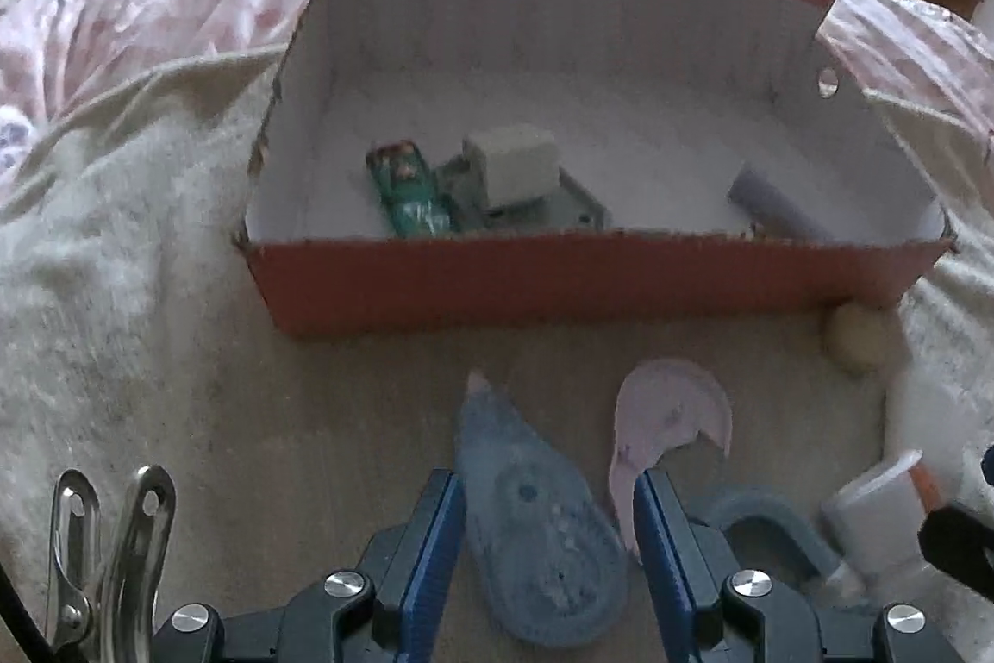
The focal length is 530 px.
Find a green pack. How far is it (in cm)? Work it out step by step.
Pixel: (410, 191)
Opposite edges: (381, 204), (437, 182)
Span in pixels = √((437 - 381)² + (204 - 182)²) = 60 px
True span ≈ 2.3 cm
Depth = focal length × true span / span in pixels = 530 × 2.3 / 60 = 20.3 cm
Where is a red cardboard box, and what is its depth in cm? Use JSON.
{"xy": [578, 286], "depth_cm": 16.4}
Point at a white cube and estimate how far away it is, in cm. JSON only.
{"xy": [514, 165], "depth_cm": 17.9}
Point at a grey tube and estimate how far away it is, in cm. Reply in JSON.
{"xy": [777, 209], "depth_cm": 21.9}
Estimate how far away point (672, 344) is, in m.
0.19
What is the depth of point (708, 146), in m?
0.25
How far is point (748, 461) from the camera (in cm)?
17.4
